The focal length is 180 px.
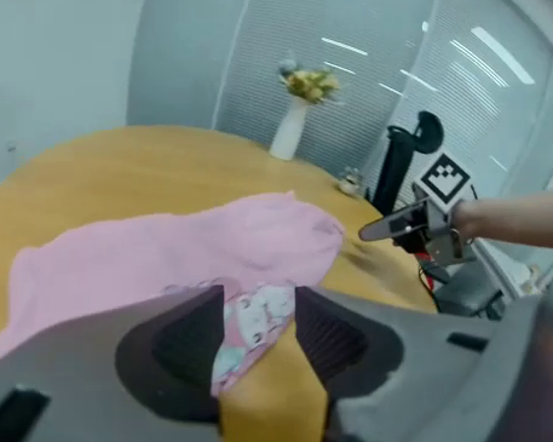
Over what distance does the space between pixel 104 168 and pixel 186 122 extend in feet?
3.878

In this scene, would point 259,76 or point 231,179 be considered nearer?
point 231,179

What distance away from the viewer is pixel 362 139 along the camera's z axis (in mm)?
972

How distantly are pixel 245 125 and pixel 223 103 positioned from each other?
224 millimetres

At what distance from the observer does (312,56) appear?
2.562ft

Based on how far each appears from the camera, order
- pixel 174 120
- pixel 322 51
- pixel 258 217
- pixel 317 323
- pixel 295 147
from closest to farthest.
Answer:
pixel 317 323
pixel 258 217
pixel 295 147
pixel 322 51
pixel 174 120

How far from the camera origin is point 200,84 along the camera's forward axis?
1.008 m

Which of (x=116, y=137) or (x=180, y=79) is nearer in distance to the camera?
(x=116, y=137)

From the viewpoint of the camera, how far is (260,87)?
0.949 metres

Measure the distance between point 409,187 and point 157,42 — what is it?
85.20 inches

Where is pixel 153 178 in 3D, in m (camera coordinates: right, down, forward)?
(-0.246, -0.079, 0.311)

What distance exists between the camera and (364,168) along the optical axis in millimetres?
1060

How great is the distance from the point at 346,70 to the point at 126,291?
1.232 m

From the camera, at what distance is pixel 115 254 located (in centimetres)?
15.8

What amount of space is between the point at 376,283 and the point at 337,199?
295 millimetres

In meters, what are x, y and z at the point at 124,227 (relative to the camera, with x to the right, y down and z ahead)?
(-0.185, 0.013, 0.183)

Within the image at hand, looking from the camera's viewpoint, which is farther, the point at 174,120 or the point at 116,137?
the point at 174,120

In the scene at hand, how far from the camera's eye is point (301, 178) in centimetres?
57.2

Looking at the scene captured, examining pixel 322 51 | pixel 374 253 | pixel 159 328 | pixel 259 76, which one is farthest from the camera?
pixel 259 76

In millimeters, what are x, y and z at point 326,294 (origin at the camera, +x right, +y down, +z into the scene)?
(25, 37, 89)

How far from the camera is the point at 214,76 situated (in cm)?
96.1

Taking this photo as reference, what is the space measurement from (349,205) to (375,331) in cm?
52.3

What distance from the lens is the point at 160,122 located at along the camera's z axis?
1250 mm
